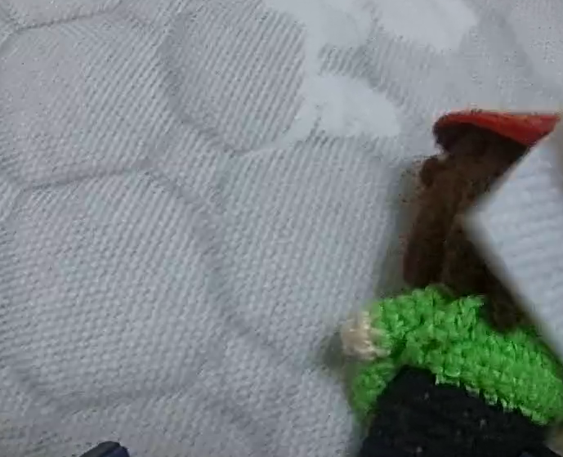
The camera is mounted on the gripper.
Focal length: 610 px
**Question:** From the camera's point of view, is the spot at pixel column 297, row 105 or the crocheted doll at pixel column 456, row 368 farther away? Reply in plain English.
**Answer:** In this photo, of the crocheted doll at pixel column 456, row 368 and the spot at pixel column 297, row 105, the more distant one is the spot at pixel column 297, row 105.

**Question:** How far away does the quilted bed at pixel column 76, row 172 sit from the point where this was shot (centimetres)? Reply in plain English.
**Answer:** From the viewpoint of this photo, the quilted bed at pixel column 76, row 172 is 19.5 cm away.

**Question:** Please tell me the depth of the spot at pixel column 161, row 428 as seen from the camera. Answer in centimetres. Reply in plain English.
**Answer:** The distance between the camera and the spot at pixel column 161, row 428 comes out to 16.7 cm.

